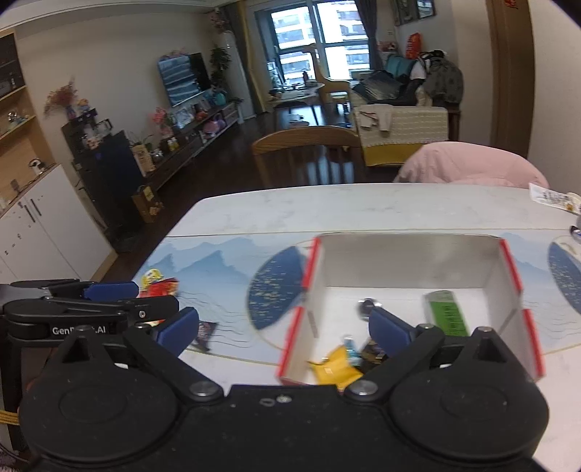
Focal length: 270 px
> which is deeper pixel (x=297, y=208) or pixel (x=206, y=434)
pixel (x=297, y=208)
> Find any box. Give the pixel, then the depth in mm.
(x=410, y=261), 363 millimetres
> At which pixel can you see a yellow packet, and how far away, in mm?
(x=335, y=370), 307 millimetres
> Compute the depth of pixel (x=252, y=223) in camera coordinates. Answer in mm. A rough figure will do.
625
